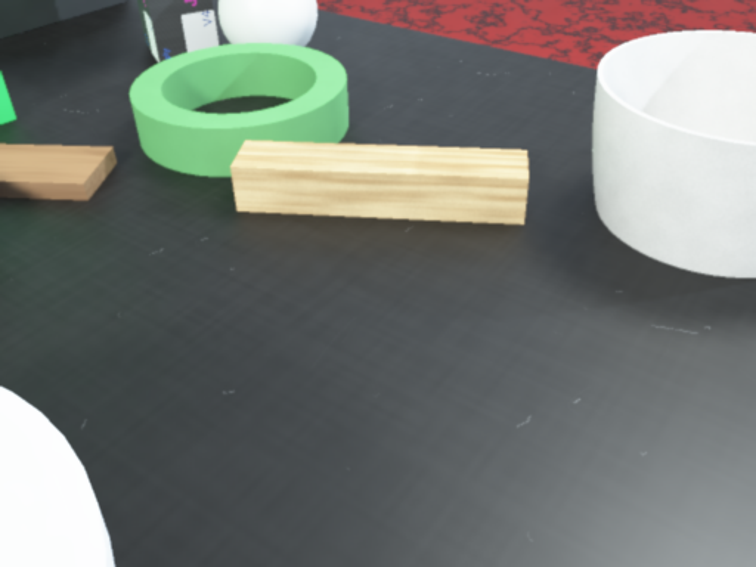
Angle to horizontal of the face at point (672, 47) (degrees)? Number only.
88
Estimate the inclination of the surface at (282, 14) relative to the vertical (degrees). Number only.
13
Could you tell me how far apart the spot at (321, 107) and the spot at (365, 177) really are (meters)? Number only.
0.062
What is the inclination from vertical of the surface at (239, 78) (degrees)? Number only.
0
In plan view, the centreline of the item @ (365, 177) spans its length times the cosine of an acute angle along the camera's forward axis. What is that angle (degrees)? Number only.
82
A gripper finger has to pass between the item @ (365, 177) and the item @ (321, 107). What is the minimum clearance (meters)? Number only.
0.007
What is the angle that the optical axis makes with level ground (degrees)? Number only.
37
